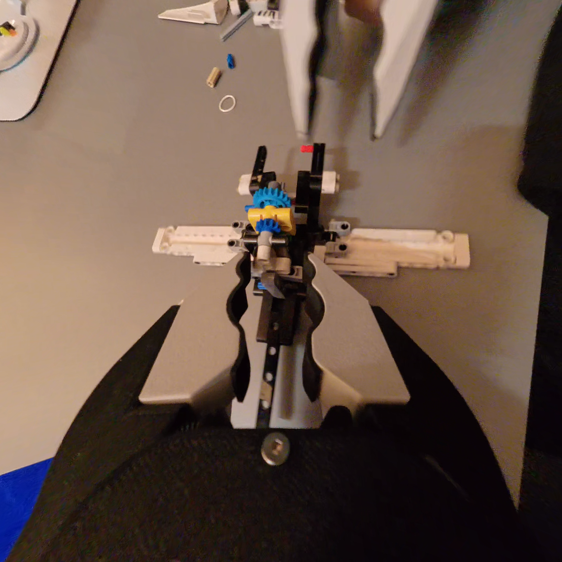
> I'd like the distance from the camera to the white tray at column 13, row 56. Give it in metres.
Around 0.32 m.
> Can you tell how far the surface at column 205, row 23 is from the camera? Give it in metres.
Maybe 0.26 m.
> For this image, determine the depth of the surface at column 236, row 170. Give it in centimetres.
22 cm.
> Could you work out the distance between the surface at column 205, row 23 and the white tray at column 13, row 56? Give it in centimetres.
It comes to 27 cm.
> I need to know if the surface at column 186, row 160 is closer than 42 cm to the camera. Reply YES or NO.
YES
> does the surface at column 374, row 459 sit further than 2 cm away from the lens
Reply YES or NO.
YES
